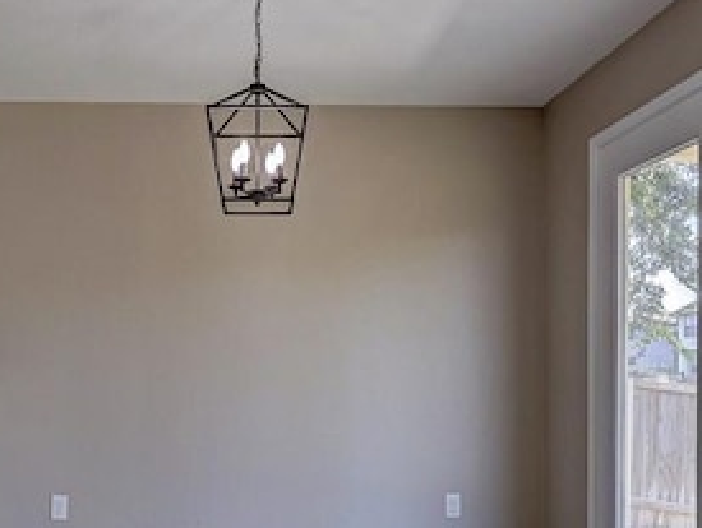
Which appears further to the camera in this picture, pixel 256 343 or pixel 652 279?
pixel 256 343

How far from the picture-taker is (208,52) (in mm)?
3542

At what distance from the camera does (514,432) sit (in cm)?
429

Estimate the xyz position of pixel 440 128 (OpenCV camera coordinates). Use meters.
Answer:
(0.45, -0.69, 4.44)

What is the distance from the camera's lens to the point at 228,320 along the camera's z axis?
4.15 meters

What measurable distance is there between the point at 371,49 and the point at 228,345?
5.28 ft

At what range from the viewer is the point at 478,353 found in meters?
4.32

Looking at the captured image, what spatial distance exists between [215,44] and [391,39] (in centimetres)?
74

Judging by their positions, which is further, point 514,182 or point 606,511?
point 514,182

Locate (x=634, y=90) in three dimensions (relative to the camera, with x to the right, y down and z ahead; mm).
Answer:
(1129, -684, 3531)

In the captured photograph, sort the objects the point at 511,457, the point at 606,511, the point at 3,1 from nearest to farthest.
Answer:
the point at 3,1 < the point at 606,511 < the point at 511,457

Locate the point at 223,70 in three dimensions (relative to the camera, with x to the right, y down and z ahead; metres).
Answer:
(-0.60, -0.88, 3.77)

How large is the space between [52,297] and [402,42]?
6.97 ft

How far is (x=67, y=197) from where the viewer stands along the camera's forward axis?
13.5 ft

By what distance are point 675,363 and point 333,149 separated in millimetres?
2013

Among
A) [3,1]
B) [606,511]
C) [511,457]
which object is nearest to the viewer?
[3,1]

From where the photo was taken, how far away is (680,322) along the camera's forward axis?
10.2 feet

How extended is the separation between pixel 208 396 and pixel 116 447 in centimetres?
55

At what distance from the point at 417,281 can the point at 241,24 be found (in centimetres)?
167

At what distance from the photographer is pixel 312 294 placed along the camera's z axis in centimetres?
423

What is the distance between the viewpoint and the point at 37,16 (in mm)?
3137

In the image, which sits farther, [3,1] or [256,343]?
[256,343]

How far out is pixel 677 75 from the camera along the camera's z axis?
10.5ft
